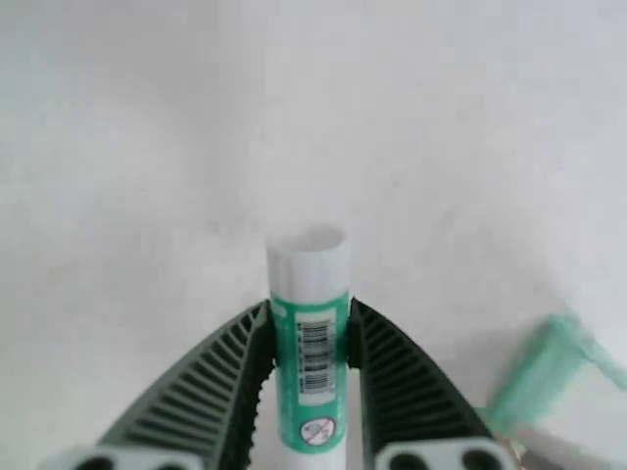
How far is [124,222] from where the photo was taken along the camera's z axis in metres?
0.20

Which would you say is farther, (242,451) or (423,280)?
(423,280)

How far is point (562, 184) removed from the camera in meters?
0.21

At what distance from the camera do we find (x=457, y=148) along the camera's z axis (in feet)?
0.65

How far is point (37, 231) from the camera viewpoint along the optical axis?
0.20 meters

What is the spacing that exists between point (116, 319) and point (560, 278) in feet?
0.71

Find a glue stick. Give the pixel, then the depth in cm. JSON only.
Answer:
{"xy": [309, 343], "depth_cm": 11.5}

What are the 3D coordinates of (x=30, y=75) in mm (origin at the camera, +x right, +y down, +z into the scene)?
(-113, -63, 176)

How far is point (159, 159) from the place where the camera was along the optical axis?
0.623 feet

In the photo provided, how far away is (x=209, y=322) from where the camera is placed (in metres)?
0.21

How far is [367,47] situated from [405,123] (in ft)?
0.12

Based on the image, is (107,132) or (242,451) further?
(107,132)

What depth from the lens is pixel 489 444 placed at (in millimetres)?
76

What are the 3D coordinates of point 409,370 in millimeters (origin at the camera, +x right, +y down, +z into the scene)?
(21, 30, 99)

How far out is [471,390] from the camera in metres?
0.24

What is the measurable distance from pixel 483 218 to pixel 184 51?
15.1 cm

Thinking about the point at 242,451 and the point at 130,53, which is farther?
the point at 130,53

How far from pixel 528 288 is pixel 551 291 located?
0.01m
